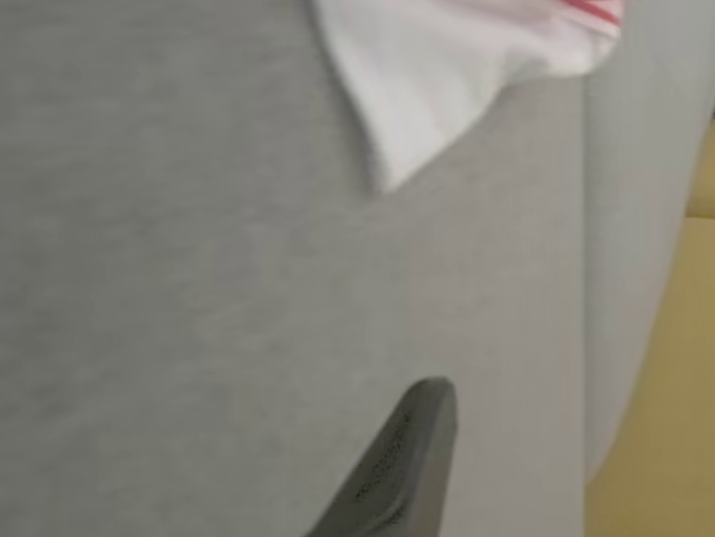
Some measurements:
Seen from the camera, pixel (696, 0) lies at a depth of 113.4 cm.
The depth of pixel (555, 168) is 32.5 cm.
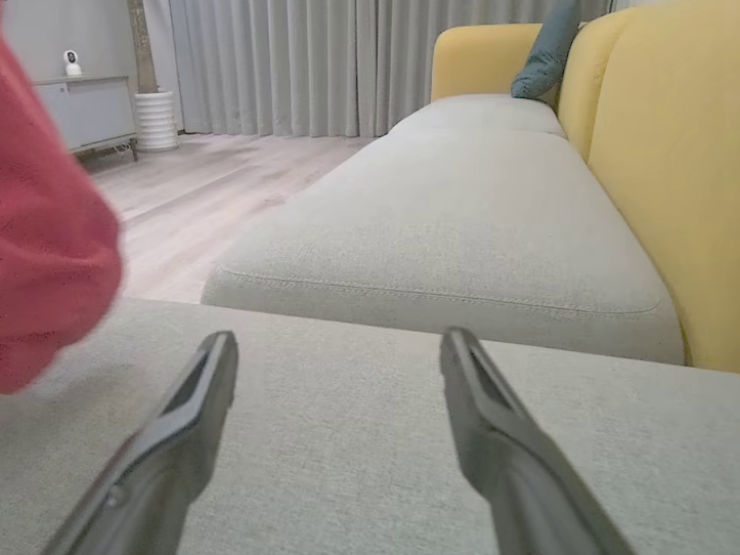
Seen from the camera, pixel (158, 145) lies at a depth of 331.9 cm.
The depth of pixel (693, 465) is 25.6 cm.
